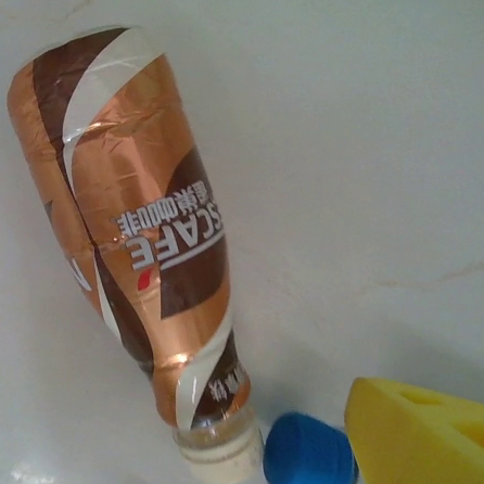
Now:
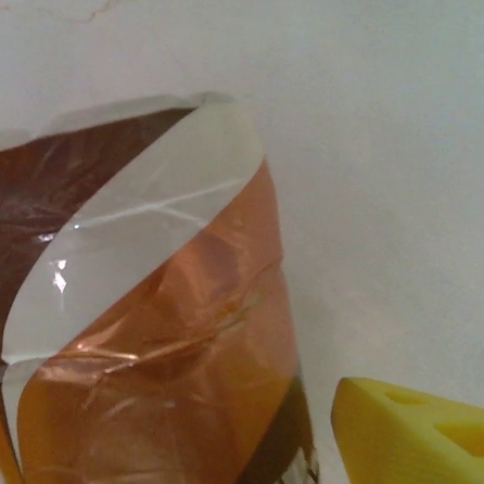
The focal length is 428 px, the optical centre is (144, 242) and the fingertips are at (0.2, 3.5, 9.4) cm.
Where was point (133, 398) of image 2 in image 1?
[121, 139]
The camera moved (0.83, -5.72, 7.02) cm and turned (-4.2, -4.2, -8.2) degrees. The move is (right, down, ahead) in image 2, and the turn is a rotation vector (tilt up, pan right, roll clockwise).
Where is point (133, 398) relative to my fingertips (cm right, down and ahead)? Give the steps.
Same point in image 1: (121, 139)
Lens distortion: small
With the camera's turn undone = (121, 139) rotated by (4.2, 4.2, 8.2) degrees = (170, 105)
Disparity in y = 105 - 398 = -293 px
Pixels from centre = 105 - 242 = -137 px
Depth = (focal length · move down - pixels from centre · move ahead) / disparity = (428 · (-5.72) - (-137) · 7.02) / (-293) = (-2448.16 - (-961.74)) / (-293) = -1486.42 / (-293) = 5.1 cm
Right of the camera = (x - centre x) · depth / focal length = (133 - 144) · 5.1 / 428 = -0.1 cm
Down from the camera = (y - centre y) · depth / focal length = (398 - 242) · 5.1 / 428 = 1.9 cm
Offset = (right, down, depth) - fingertips = (-0.1, 1.9, 5.1) - (0.2, 3.5, 9.4) = (-0.3, -1.6, -4.3) cm
Between the fingers? no
